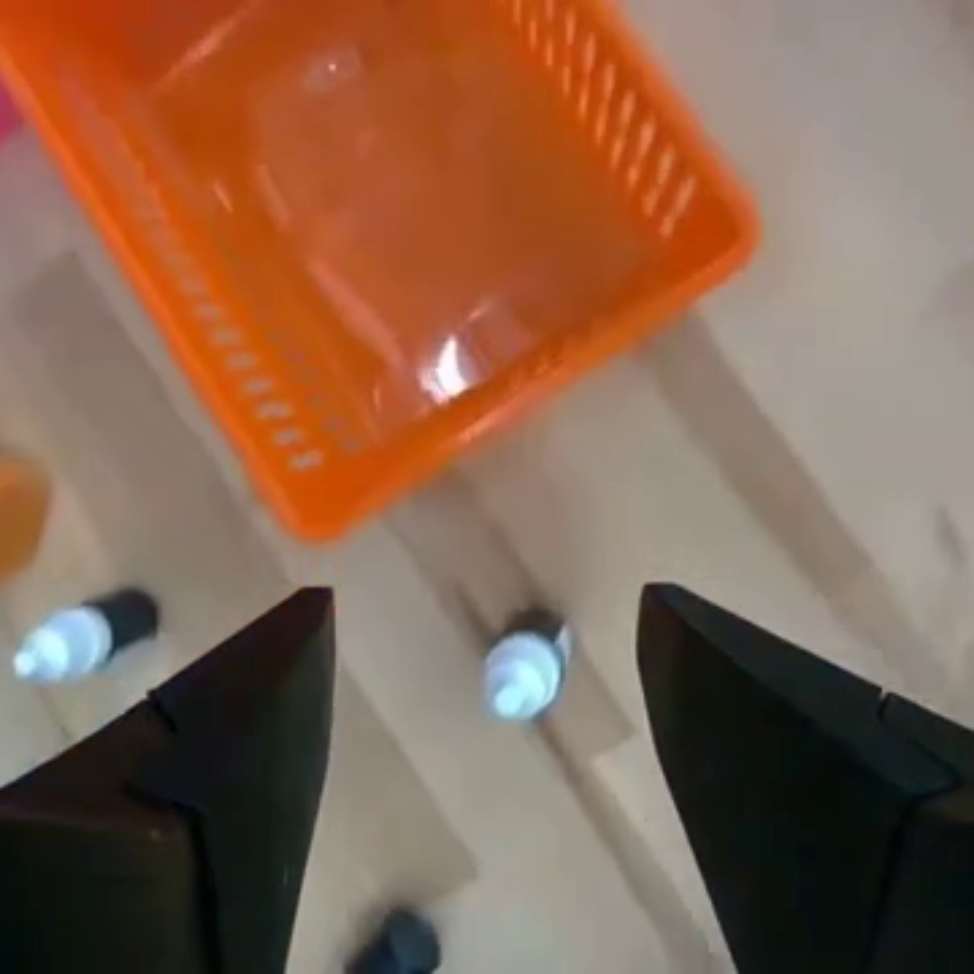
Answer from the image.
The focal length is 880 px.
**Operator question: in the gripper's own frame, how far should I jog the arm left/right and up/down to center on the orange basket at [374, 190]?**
left 2.3 centimeters; up 4.6 centimeters

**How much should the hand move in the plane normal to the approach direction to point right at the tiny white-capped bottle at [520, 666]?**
right 1.1 centimeters; down 5.2 centimeters

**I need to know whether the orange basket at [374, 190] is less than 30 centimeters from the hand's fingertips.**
yep

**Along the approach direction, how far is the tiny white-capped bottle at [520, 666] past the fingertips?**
about 7.3 centimeters

